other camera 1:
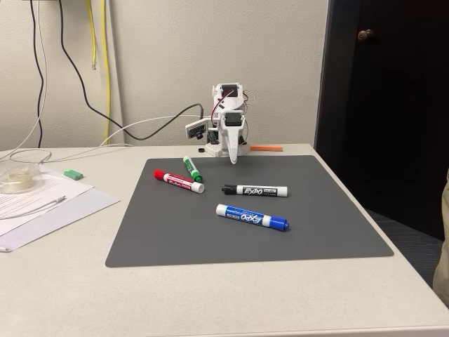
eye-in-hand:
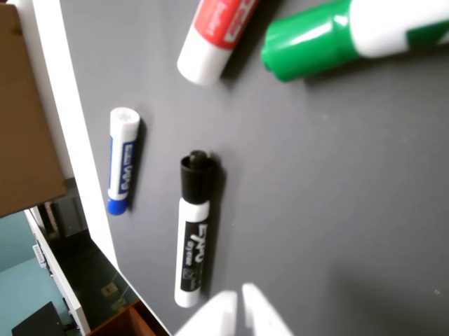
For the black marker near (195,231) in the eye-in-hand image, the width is 1.7 cm.
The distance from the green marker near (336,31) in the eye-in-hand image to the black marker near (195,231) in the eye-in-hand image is 11.4 cm.
